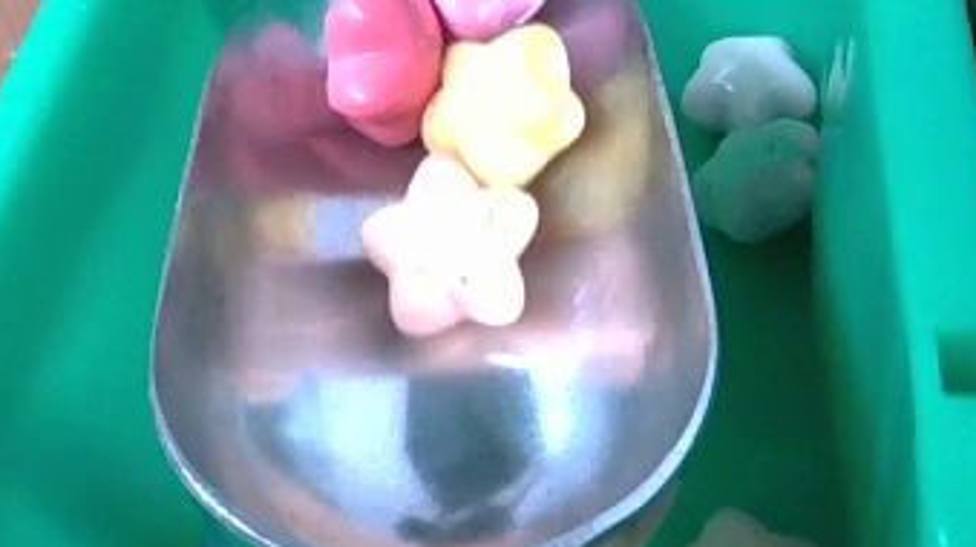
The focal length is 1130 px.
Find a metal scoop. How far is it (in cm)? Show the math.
Position in the image: (424, 470)
Edges: (186, 479), (684, 453)
Size in the image = sqrt((684 - 186)^2 + (479 - 453)^2) = 499 px
Actual size ≈ 4.7 cm
Distance from the camera = focal length * actual size / size in the image = 1130 * 4.7 / 499 = 10.6 cm
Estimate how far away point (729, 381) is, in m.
0.18
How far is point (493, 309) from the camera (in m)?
0.13
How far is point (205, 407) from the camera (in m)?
0.12
